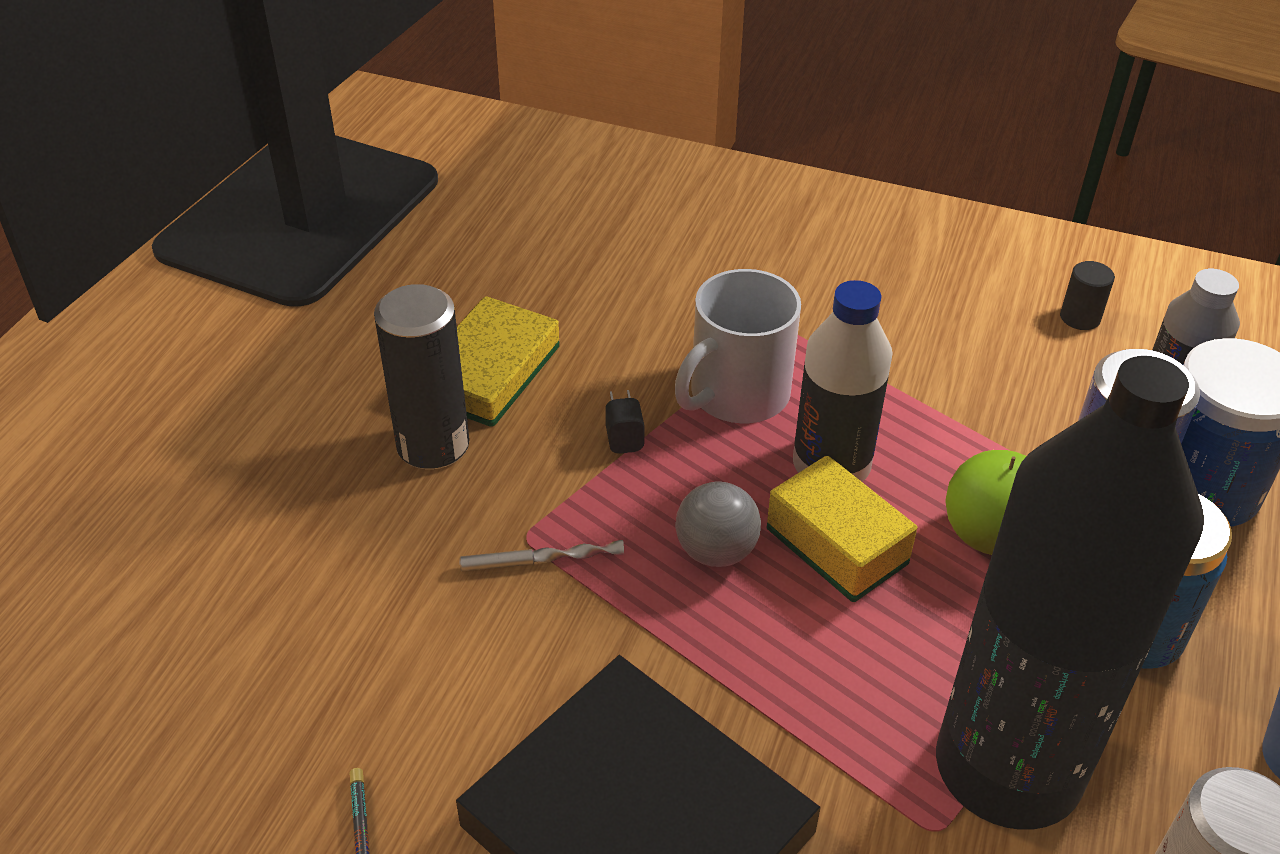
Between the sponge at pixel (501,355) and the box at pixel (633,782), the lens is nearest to the box.
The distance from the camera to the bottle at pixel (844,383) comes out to 89.4 centimetres.
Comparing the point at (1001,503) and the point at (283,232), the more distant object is the point at (283,232).
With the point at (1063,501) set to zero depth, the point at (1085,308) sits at 45.8 centimetres.
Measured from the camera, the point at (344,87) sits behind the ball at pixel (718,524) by 47.4 centimetres.
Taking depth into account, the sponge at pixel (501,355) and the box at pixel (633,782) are 37.8 centimetres apart.
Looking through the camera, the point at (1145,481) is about 60.3 centimetres away.
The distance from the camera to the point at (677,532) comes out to 89.9 centimetres.
